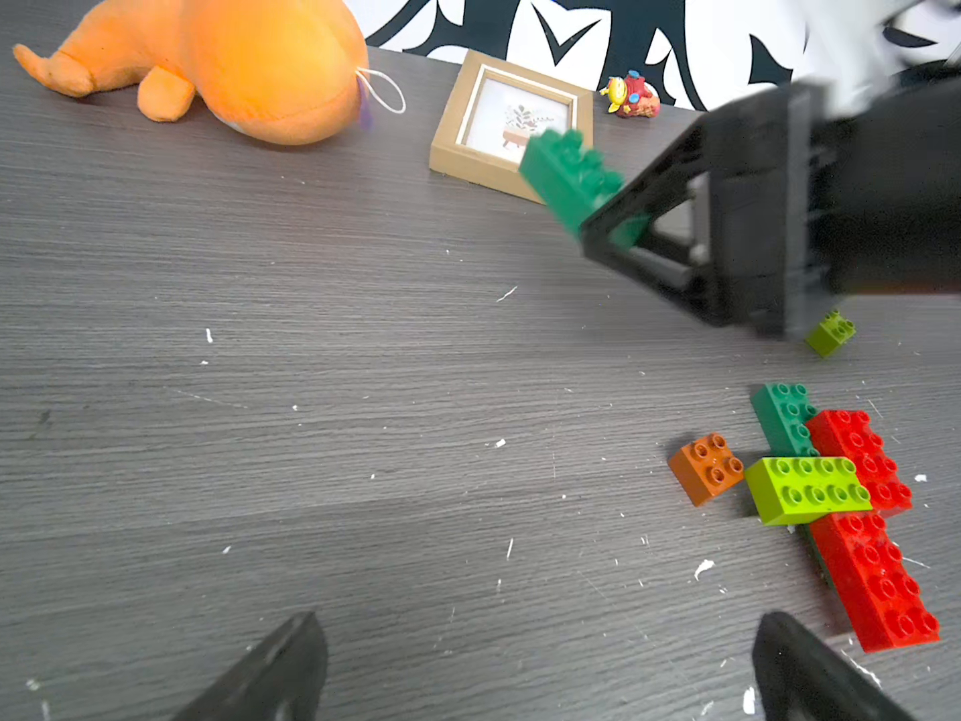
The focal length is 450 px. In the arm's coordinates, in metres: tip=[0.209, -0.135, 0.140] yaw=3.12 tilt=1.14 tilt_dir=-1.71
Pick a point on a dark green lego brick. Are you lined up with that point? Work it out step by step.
Dark green lego brick: at (781, 404)
Spot straight below the gripper: (457, 697)
Gap right in the image: about 0.210 m
Gap up in the image: about 0.168 m
Image right, in the arm's axes = (cos(yaw), sin(yaw)) = (cos(3.12), sin(3.12)) = (-1.000, 0.022)
Image up, in the arm's axes = (-sin(yaw), cos(yaw)) = (-0.022, -1.000)
Move = gap right * image right + gap up * image up = 0.210 * (-1.000, 0.022) + 0.168 * (-0.022, -1.000) = (-0.214, -0.163) m
New position = tip + move = (0.209, -0.135) + (-0.214, -0.163) = (-0.005, -0.298) m
Distance to move = sqrt((-0.214)^2 + (-0.163)^2) = 0.269 m
Lined up (within 0.02 m)? 0.269 >= 0.02, so no
